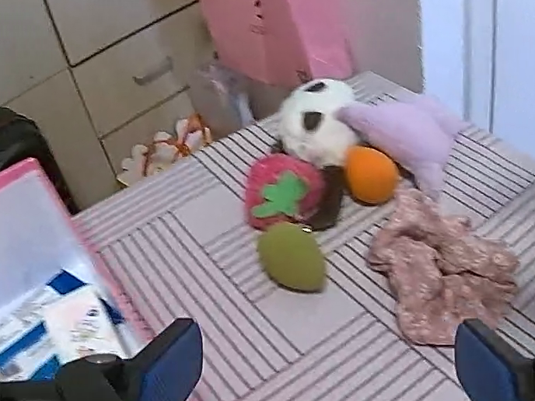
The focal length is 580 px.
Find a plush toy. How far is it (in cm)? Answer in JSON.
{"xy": [373, 175], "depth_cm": 45.4}
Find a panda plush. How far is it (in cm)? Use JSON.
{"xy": [316, 136], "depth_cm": 47.0}
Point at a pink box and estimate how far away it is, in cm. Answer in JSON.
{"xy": [1, 238], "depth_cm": 38.9}
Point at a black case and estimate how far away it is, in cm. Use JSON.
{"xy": [10, 136], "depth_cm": 88.7}
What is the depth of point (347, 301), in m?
0.397
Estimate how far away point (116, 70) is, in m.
1.171
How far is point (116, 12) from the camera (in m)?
1.109
